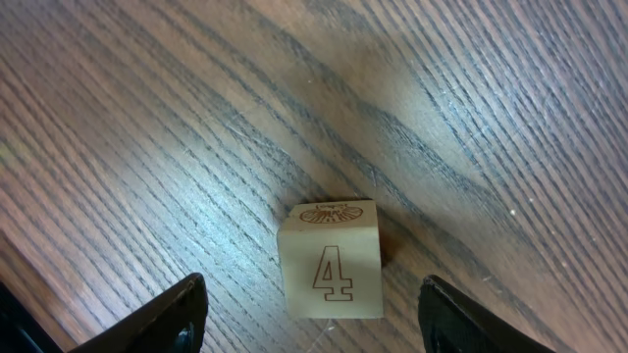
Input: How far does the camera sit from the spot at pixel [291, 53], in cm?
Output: 11.3cm
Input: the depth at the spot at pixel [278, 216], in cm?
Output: 12.6cm
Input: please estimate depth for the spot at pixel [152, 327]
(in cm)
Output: 6.5cm
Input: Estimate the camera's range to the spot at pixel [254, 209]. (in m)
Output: 0.127m
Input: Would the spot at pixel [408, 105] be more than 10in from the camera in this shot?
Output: No
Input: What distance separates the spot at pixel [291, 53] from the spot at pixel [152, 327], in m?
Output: 0.092m
